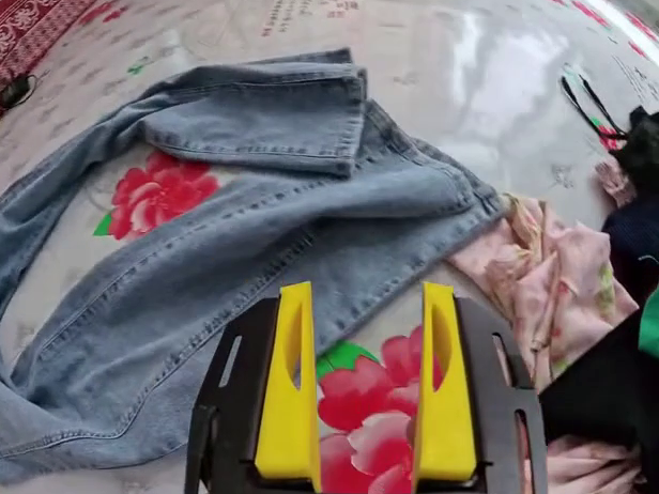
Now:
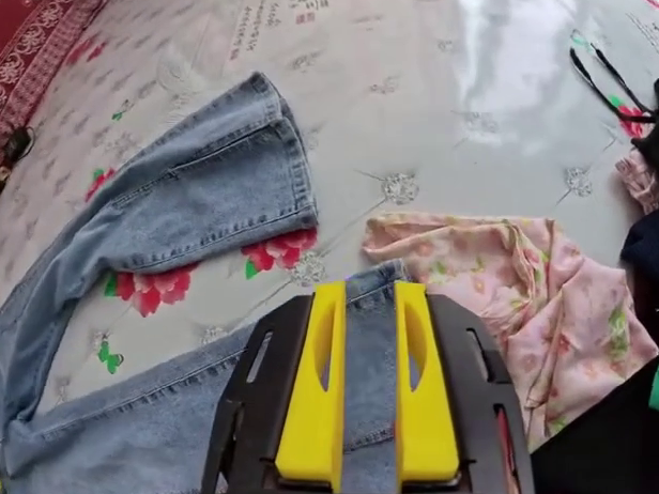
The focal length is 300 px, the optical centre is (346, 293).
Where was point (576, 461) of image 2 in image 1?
[582, 395]
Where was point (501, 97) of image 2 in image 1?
[501, 104]
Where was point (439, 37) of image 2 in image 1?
[451, 50]
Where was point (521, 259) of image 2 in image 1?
[522, 221]
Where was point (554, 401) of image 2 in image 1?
[557, 341]
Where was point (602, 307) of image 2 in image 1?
[593, 260]
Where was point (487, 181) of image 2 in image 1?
[490, 164]
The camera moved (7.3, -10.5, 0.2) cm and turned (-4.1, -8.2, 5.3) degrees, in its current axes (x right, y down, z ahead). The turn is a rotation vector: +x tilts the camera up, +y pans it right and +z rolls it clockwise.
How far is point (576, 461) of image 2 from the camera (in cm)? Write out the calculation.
Match in image 1: (582, 395)
Lens distortion: too large to triangulate
Depth ≈ 23.0 cm
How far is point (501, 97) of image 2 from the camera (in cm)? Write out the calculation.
Match in image 1: (501, 104)
Lens distortion: too large to triangulate
Depth ≈ 38.7 cm
